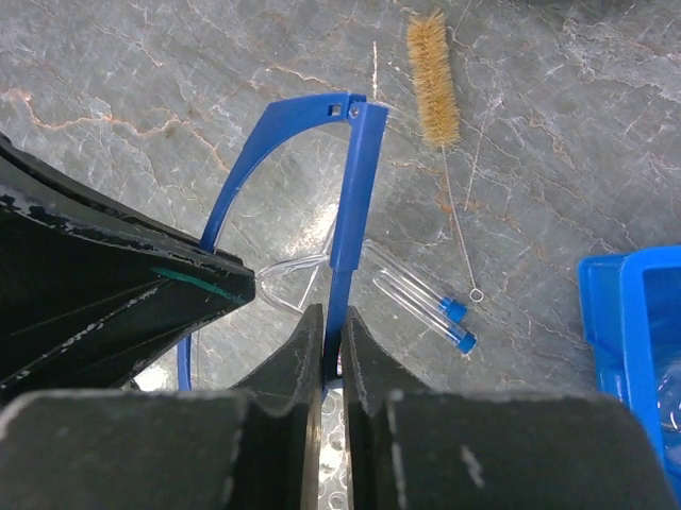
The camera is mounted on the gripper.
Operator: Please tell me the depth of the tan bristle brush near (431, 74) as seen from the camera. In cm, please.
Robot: About 28 cm from the camera.
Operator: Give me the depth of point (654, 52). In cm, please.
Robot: It's roughly 27 cm from the lens.
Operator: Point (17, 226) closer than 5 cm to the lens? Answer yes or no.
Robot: no
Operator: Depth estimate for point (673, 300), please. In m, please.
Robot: The camera is 0.26 m from point (673, 300).
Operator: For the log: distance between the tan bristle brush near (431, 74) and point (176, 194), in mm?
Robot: 224 mm or so.
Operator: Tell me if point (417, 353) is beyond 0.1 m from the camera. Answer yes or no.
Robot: yes
